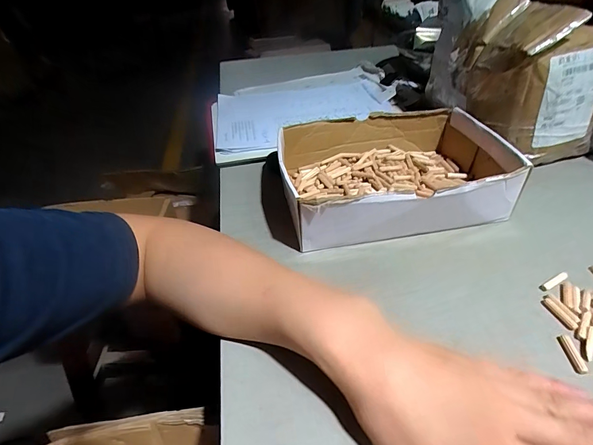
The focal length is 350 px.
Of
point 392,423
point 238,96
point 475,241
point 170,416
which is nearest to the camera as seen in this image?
point 392,423

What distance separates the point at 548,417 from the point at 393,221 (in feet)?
0.59

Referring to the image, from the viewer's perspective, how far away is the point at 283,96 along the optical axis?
2.247 ft

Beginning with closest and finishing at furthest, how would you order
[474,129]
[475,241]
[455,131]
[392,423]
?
[392,423], [475,241], [474,129], [455,131]

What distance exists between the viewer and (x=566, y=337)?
0.26 meters

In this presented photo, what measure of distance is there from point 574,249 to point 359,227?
207 millimetres

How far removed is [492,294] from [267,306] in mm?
200

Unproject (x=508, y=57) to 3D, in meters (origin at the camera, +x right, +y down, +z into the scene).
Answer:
(0.226, -0.176, 0.368)

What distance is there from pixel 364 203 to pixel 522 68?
0.24 metres

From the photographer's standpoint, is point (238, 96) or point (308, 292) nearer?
point (308, 292)

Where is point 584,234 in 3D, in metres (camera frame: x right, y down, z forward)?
(0.287, 0.012, 0.345)

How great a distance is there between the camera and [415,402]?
0.638 ft

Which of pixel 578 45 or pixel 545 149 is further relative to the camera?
pixel 545 149

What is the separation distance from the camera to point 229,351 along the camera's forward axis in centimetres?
27.6

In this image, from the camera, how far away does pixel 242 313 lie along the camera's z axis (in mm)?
248

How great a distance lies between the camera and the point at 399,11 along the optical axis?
1005 millimetres

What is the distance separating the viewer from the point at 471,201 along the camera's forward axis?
330mm

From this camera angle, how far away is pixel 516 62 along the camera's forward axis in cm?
36.5

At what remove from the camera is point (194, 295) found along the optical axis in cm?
26.1

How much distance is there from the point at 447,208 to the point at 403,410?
0.20 metres

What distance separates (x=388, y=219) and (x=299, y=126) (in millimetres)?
171

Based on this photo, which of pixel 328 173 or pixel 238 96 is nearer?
pixel 328 173

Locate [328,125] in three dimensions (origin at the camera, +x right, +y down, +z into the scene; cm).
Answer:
(4.0, -12.0, 42.9)
